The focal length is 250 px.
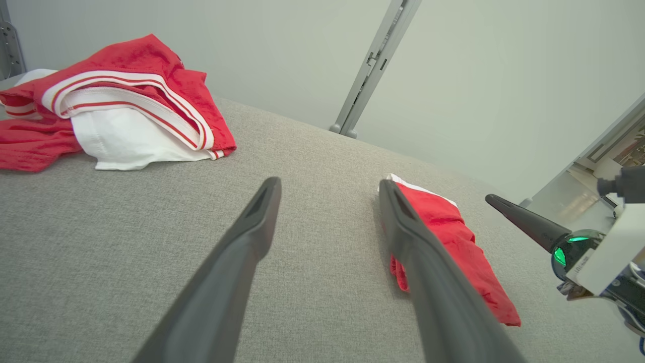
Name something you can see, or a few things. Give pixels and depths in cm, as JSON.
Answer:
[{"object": "folded red garment", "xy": [453, 237], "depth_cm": 32.3}]

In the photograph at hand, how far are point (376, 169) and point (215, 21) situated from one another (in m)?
0.603

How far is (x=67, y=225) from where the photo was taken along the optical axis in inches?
7.64

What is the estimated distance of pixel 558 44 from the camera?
75.3cm

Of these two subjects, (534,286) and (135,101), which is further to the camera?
(534,286)

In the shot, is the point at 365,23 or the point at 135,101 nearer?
the point at 135,101

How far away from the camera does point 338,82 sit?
798mm

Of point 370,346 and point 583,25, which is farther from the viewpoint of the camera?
point 583,25

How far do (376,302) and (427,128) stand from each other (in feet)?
2.643

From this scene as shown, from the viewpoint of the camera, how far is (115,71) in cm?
25.9

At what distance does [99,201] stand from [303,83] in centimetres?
67.0

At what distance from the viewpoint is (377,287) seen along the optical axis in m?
0.264

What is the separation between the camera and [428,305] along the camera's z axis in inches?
2.49

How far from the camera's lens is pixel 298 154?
1.283 feet

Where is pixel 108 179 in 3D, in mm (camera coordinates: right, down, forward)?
(-211, 6, 236)

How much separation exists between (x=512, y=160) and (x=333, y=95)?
0.828 meters

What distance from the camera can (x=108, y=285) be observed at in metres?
0.178

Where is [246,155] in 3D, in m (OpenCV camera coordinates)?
(-0.104, -0.024, 0.337)
